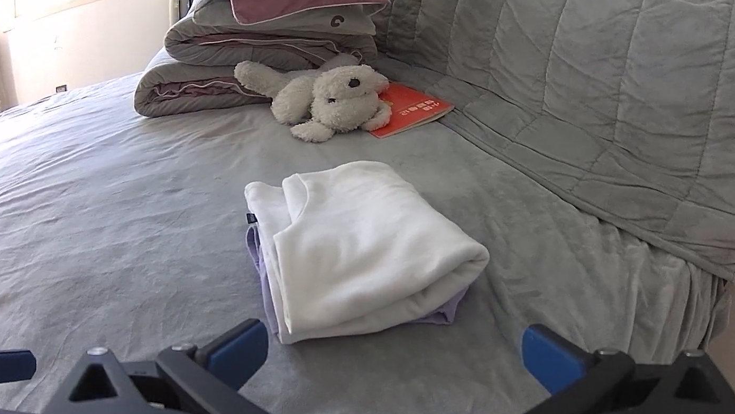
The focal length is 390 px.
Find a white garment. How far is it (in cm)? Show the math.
Position in the image: (358, 254)
Opposite edges: (266, 266), (458, 228)
Apparent span = √((458 - 266)² + (266 - 228)²) = 196 px
Physical span ≈ 16.4 cm
Depth = focal length · physical span / apparent span = 390 · 16.4 / 196 = 32.6 cm
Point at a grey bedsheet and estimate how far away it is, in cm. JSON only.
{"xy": [108, 228], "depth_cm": 41.6}
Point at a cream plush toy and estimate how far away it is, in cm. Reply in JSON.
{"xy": [340, 99], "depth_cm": 65.2}
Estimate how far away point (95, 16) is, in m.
1.71
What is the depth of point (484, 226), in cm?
45.1
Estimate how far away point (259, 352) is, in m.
0.12
